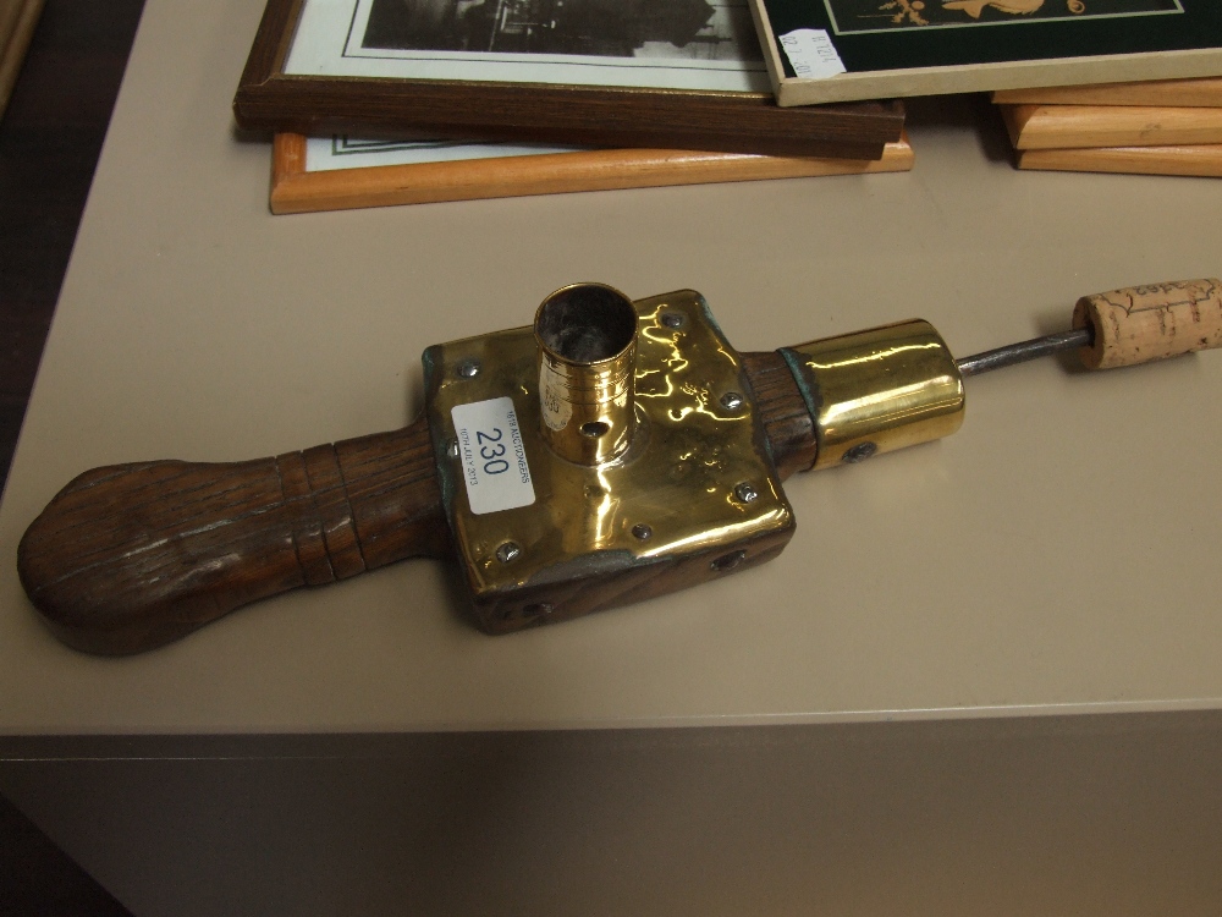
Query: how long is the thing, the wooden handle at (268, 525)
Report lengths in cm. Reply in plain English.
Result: At its longest, the wooden handle at (268, 525) measures roughly 24.8cm.
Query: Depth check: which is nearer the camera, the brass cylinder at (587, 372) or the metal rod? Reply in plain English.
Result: Weighing the brass cylinder at (587, 372) against the metal rod for camera distance, the nearer is the brass cylinder.
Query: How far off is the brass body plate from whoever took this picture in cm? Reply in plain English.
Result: The distance from the camera to the brass body plate is 47.0cm.
